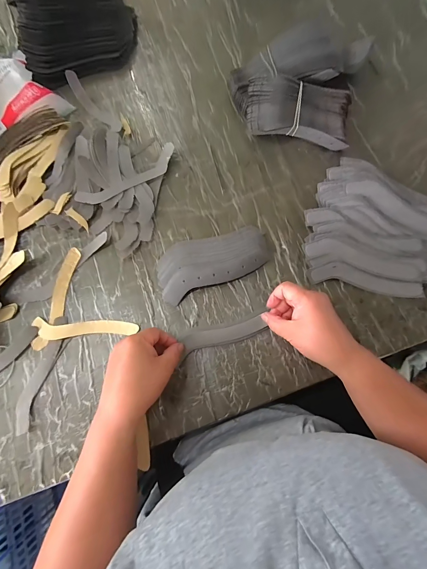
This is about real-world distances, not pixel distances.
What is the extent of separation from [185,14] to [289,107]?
0.353m

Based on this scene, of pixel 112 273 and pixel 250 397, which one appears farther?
pixel 112 273

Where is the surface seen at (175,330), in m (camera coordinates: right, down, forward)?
(-0.055, 0.066, 0.388)

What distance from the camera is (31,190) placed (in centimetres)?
43.3

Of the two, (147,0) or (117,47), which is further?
(147,0)

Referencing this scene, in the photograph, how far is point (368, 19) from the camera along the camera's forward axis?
1.791 ft

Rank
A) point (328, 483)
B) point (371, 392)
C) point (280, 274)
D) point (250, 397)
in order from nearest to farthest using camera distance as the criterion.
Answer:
point (328, 483)
point (371, 392)
point (250, 397)
point (280, 274)

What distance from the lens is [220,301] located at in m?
0.398

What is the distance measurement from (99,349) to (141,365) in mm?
116

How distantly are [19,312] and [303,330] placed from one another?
1.317 ft

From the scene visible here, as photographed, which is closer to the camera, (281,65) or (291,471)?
(291,471)

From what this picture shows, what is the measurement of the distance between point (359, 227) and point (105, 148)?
1.396 feet

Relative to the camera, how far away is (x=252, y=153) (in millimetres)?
472

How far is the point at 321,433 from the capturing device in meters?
0.266

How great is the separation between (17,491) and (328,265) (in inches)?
19.86

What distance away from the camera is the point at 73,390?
368mm

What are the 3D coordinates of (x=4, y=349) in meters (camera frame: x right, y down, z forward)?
(-0.295, 0.092, 0.380)

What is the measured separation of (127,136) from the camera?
480mm

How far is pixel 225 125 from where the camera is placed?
0.491m

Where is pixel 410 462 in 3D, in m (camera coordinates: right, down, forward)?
(0.166, 0.150, 0.226)

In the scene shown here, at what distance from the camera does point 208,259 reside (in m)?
0.403

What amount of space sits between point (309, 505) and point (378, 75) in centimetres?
68.3

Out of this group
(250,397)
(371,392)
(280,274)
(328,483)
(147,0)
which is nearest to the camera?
(328,483)
